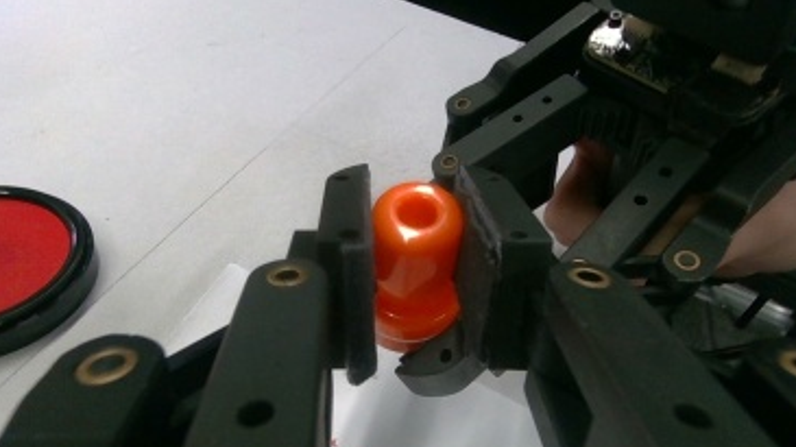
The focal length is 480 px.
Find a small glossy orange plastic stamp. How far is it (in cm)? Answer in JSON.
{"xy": [415, 262], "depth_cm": 9.6}
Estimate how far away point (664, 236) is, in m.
0.114
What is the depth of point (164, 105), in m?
0.251
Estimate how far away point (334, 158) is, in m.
0.252
